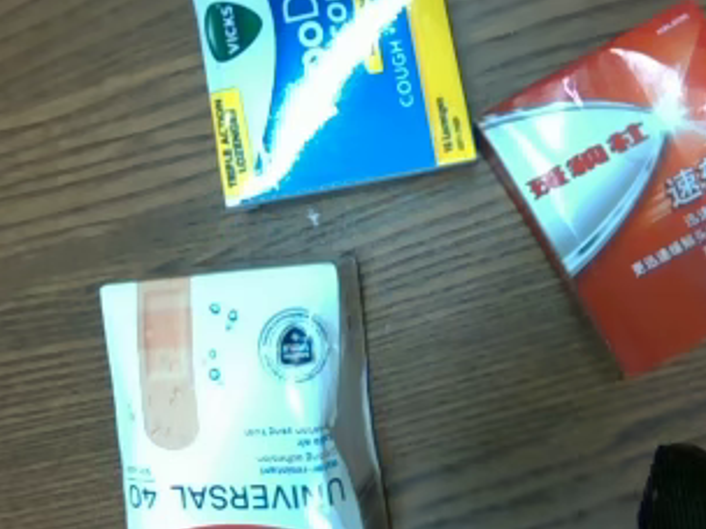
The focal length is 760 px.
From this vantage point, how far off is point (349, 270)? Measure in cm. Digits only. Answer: 24.7
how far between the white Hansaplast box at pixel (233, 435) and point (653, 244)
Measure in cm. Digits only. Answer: 13.4
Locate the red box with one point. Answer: (674, 177)
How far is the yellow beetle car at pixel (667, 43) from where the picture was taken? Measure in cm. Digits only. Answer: no yellow beetle car in view
